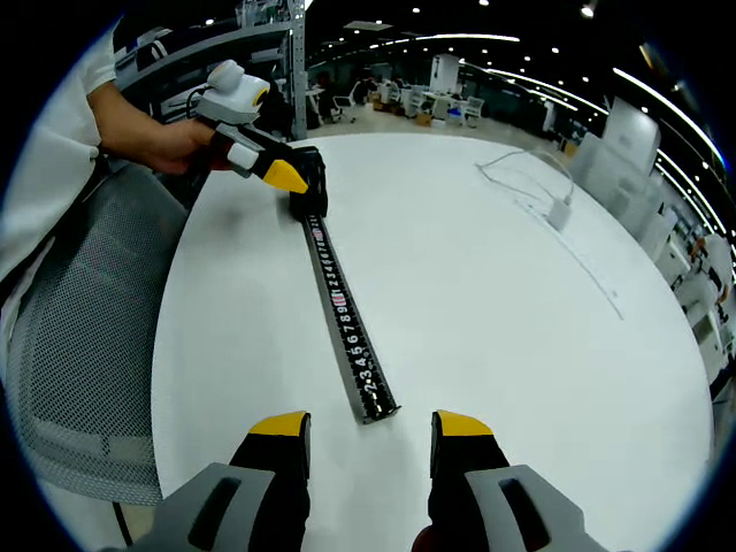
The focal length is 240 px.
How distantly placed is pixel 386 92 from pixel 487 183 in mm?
4296

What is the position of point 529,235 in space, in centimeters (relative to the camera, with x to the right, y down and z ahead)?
(24.8, -9.0, 31.7)

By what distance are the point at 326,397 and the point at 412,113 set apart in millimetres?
4198

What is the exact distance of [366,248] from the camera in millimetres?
261

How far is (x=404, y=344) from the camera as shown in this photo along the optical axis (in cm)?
19.5

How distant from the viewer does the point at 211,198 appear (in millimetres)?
341

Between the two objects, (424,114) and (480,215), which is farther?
(424,114)

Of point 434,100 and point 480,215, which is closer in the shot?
point 480,215

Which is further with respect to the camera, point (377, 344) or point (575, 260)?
point (575, 260)

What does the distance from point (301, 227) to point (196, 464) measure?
272 millimetres

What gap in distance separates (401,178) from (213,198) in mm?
333

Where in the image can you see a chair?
[81, 334]

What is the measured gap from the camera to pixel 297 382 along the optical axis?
0.552 ft

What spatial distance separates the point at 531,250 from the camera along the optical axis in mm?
293

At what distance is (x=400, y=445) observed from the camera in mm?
145

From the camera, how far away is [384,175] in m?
0.380

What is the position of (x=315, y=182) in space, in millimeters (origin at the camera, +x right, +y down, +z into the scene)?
(-66, -131, 265)

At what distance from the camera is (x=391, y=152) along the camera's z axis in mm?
460
